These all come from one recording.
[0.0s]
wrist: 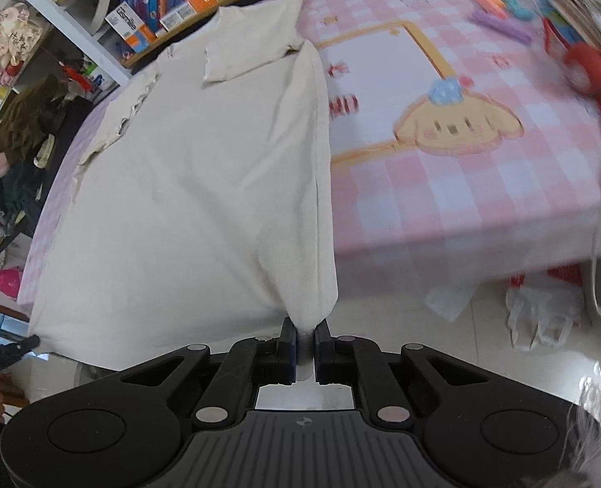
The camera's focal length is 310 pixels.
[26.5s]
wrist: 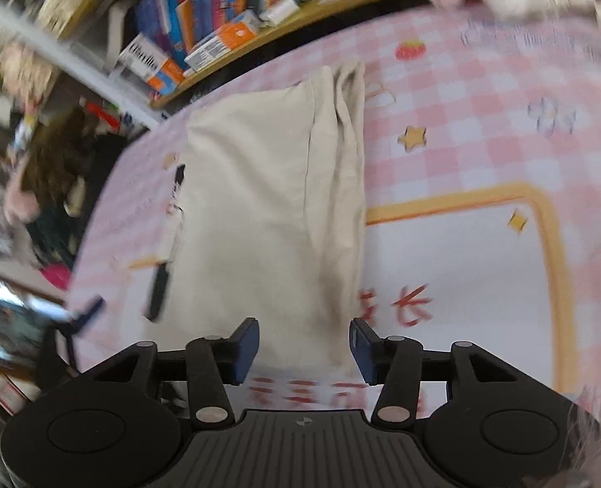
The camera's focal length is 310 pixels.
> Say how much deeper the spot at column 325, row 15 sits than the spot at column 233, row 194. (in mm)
62mm
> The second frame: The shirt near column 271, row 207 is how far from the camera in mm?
272mm
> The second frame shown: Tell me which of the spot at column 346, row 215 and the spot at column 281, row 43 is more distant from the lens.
the spot at column 281, row 43
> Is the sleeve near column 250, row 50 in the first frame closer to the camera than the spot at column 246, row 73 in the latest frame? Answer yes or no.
yes
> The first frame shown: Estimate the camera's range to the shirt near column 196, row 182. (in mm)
253mm
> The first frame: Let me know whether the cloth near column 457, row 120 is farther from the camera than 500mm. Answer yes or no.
no
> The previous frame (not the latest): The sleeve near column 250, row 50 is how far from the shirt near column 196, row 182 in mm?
243mm
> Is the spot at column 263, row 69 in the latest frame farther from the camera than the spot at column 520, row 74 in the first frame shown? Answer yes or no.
yes
